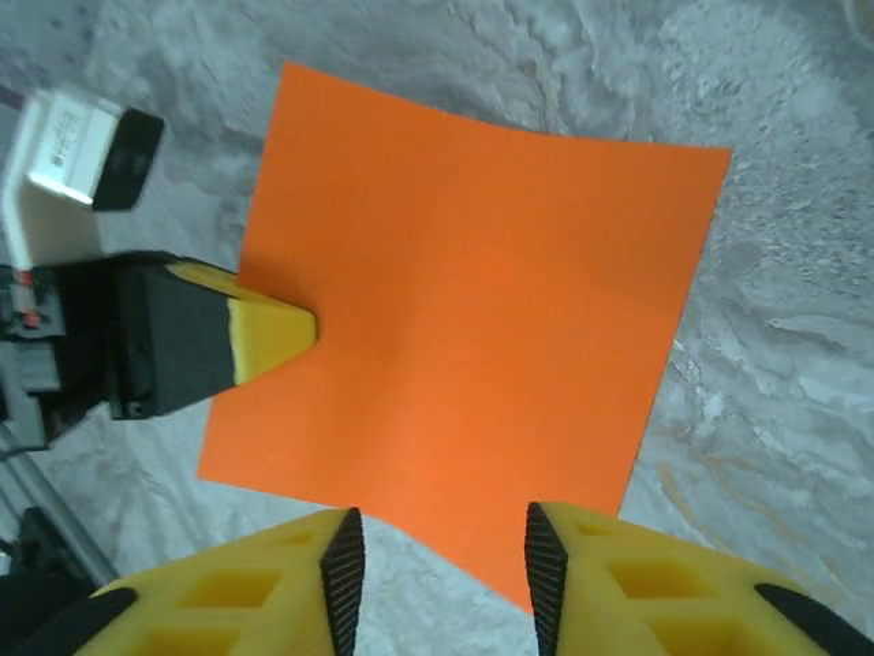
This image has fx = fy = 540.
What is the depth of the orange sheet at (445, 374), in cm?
24.5
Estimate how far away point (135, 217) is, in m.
0.435
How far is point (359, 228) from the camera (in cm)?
23.5
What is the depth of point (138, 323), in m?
0.209
